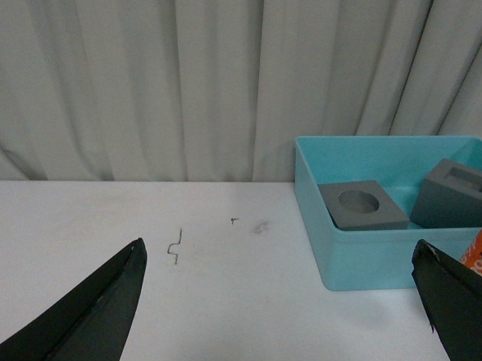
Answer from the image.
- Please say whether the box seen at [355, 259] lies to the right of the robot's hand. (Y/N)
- Y
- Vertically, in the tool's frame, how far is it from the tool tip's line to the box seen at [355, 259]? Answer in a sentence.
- Moving 19.4 centimeters down aligns it.
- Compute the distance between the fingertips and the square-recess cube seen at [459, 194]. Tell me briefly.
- About 43.9 centimeters straight-line.
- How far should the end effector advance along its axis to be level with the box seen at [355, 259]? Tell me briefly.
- Approximately 18.9 centimeters.
